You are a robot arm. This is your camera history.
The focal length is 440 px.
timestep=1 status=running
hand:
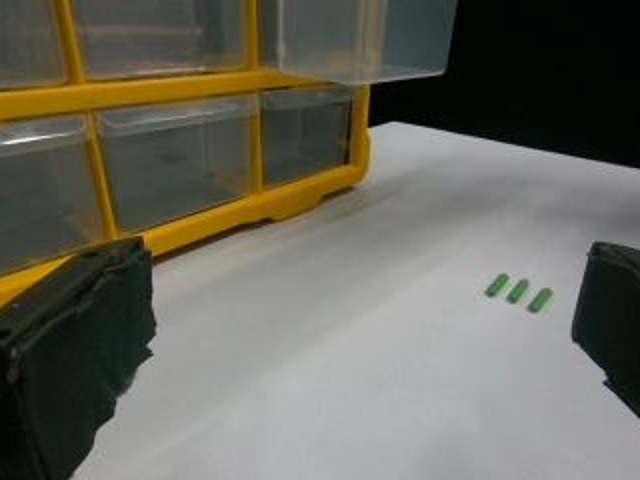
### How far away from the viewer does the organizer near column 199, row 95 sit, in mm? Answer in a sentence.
The z-distance from the camera to the organizer near column 199, row 95 is 281 mm.

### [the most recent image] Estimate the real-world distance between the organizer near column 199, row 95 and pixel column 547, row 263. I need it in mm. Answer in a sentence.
Measured point to point, the organizer near column 199, row 95 and pixel column 547, row 263 are 274 mm apart.

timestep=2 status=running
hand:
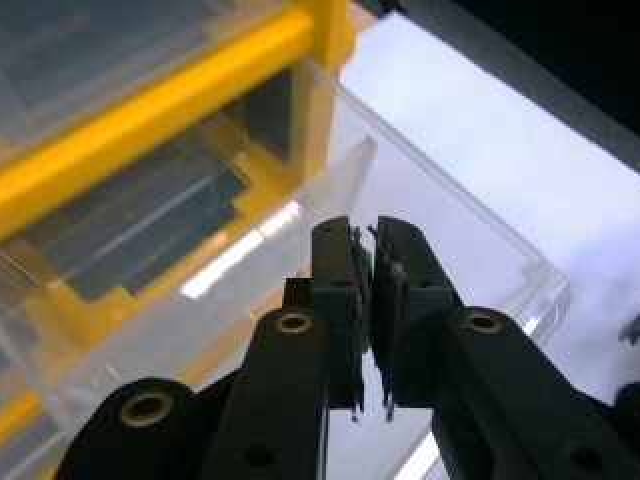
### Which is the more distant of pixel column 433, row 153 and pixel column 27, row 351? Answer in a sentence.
Of the pair pixel column 433, row 153 and pixel column 27, row 351, the one farther out is pixel column 433, row 153.

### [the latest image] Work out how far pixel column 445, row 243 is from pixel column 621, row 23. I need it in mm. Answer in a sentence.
The actual distance between pixel column 445, row 243 and pixel column 621, row 23 is close to 1303 mm.

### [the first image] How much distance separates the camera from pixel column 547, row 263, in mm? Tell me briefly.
Pixel column 547, row 263 sits 322 mm from the camera.

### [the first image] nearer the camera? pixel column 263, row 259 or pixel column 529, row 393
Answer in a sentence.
Of pixel column 263, row 259 and pixel column 529, row 393, nearest the camera position is pixel column 529, row 393.

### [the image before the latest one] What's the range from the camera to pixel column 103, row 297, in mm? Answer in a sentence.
The range from the camera to pixel column 103, row 297 is 74 mm.

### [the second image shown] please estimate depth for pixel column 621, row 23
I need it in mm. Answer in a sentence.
Pixel column 621, row 23 appears at a camera distance of 1088 mm.

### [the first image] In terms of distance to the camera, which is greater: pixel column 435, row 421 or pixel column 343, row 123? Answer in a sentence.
As for pixel column 435, row 421 and pixel column 343, row 123, the farther away is pixel column 343, row 123.

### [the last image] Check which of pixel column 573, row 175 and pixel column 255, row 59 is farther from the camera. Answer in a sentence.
Between pixel column 573, row 175 and pixel column 255, row 59, the one lying at greater depth is pixel column 573, row 175.

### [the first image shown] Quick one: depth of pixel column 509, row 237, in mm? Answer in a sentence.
Measured from the camera, pixel column 509, row 237 is 358 mm away.

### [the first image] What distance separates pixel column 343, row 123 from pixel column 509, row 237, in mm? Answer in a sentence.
The distance from pixel column 343, row 123 to pixel column 509, row 237 is 180 mm.

